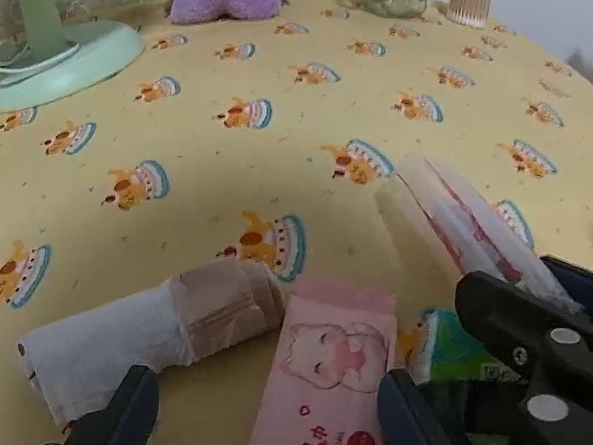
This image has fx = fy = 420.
[request] Measured against the rolled cloth at pixel [138, 341], does the pink wipes pack sit left or right in the frame?
[reply] right
[request] Quick check: is the rolled cloth at pixel [138, 341] narrow enough for fingers that open to 6.5 cm? Return a boolean.
[reply] true
